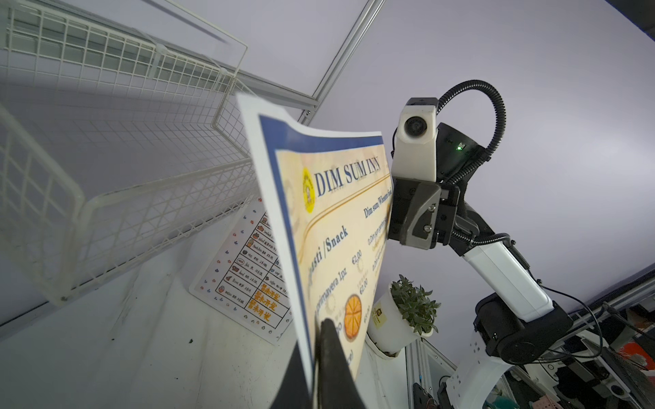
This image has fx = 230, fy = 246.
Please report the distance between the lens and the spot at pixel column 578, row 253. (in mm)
659mm.
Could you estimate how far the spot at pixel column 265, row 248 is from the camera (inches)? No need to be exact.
19in.
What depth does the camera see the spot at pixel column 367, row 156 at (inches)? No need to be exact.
6in.
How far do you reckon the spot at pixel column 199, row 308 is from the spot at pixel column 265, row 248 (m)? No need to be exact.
0.18m.
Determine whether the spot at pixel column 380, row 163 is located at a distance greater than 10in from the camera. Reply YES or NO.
NO.
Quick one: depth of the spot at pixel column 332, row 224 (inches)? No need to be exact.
4in.
